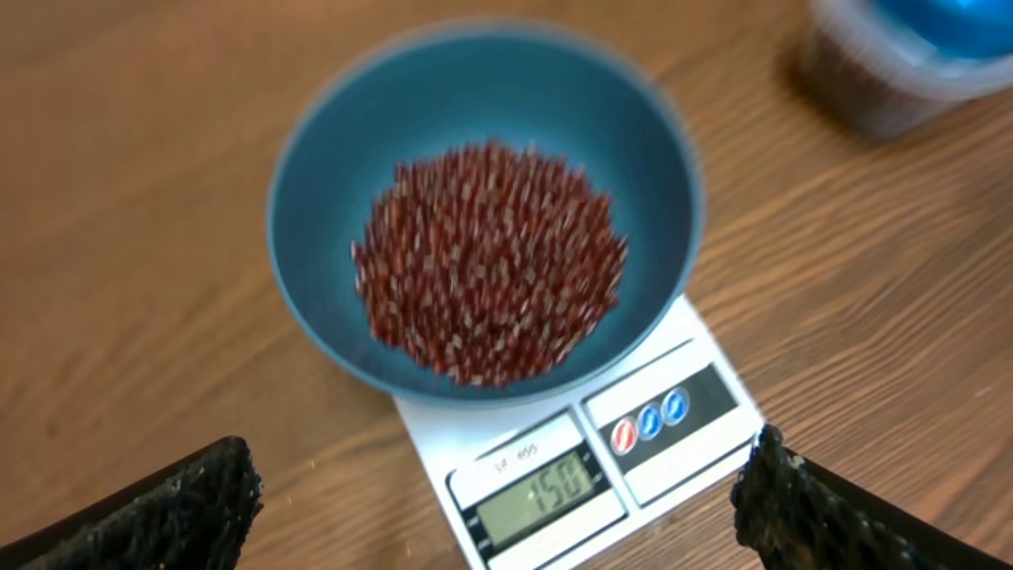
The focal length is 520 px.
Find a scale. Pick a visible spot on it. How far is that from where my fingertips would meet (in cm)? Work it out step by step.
Where the fingertips would meet: at (504, 468), depth ≈ 9.5 cm
Scale: at (557, 469), depth ≈ 24.1 cm
Forward = object depth − fingertip depth = 24.1 − 9.5 = 14.6 cm
Right of the fingertips ≈ 2.4 cm
Down from the fingertips ≈ 5.2 cm
Straight-line distance = √(forward² + right² + down²) = √(14.6² + 2.4² + 5.2²) = 15.7 cm
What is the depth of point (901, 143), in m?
0.322
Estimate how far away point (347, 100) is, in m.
0.226
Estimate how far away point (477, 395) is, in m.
0.218
